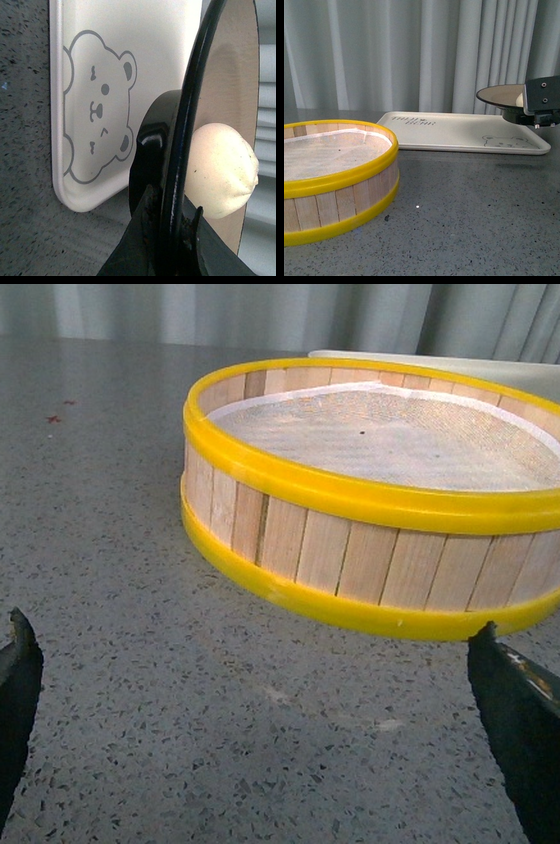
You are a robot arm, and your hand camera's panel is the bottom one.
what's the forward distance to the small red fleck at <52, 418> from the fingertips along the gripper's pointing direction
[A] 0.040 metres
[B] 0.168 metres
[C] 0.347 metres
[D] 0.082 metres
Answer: C
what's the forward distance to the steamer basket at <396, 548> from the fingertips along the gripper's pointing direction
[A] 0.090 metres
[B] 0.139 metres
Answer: A
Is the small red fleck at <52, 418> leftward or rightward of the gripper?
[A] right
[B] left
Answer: B
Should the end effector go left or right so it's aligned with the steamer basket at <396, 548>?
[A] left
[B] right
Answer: B
